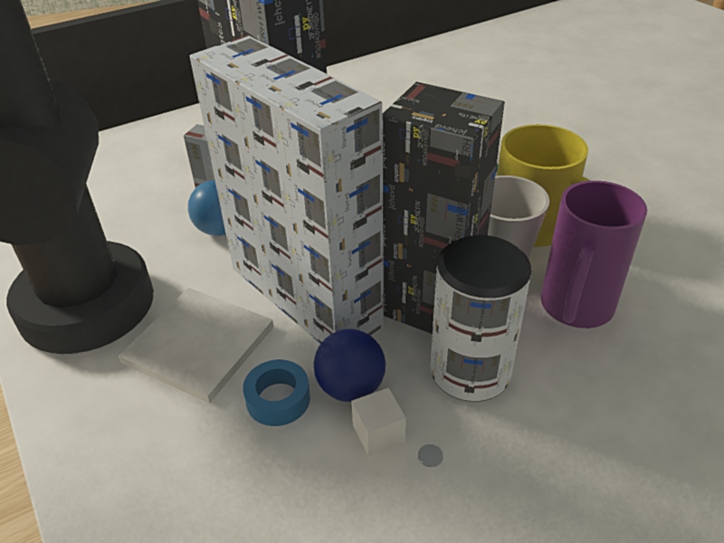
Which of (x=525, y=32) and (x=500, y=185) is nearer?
(x=500, y=185)

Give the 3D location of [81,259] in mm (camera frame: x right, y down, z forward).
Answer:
(-230, -10, 549)

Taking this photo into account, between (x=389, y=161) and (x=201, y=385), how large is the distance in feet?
0.76

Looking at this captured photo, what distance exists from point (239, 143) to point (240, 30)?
20.4cm

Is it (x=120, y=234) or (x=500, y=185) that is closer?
(x=500, y=185)

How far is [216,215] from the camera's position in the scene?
0.66m

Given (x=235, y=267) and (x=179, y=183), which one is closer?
(x=235, y=267)

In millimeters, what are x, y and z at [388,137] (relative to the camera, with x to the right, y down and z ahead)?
(19, -96, 477)

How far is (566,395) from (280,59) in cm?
34.3

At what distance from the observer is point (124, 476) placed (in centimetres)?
48.8

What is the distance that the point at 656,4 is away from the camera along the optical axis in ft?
3.75

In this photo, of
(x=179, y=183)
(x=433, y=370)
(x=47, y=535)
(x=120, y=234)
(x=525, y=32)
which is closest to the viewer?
(x=47, y=535)

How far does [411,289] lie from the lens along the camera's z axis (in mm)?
562

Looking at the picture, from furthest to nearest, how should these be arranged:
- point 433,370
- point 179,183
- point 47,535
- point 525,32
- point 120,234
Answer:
point 525,32
point 179,183
point 120,234
point 433,370
point 47,535

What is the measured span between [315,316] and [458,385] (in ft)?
0.43

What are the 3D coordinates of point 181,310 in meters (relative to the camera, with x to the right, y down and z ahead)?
(-0.162, 0.035, 0.601)

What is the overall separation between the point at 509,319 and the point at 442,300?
49 millimetres

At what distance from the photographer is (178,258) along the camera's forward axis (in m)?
0.67

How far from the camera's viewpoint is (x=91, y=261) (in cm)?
55.9

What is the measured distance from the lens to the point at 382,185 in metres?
0.49

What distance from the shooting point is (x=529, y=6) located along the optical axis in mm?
1267

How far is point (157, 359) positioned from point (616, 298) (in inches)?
15.49

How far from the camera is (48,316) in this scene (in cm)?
56.3
